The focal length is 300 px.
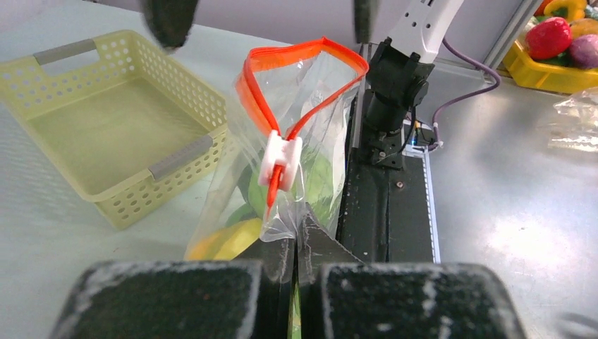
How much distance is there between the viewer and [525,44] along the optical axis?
2.197 feet

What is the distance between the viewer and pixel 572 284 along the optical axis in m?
0.384

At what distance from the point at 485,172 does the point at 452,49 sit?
0.210 meters

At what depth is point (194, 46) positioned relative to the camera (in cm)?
64.3

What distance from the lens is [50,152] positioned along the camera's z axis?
1.104 ft

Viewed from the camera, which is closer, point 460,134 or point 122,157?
point 122,157

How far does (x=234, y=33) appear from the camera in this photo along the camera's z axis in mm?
699

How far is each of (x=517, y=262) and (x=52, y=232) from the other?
0.579 m

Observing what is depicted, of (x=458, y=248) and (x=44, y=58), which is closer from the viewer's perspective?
(x=458, y=248)

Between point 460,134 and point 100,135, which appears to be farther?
point 460,134

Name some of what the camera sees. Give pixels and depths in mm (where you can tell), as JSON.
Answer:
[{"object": "yellow basket", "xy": [120, 127], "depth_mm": 466}, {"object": "slider", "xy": [280, 159]}]

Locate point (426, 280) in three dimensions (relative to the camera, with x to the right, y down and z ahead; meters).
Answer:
(0.014, 0.012, 0.033)

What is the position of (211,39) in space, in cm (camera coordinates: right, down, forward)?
(-19.8, -29.1, 67.2)

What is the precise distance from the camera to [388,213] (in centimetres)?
41.8

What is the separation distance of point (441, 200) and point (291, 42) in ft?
1.760

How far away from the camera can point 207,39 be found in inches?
26.25

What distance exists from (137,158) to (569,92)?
2.914 feet

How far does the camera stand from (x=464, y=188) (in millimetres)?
470
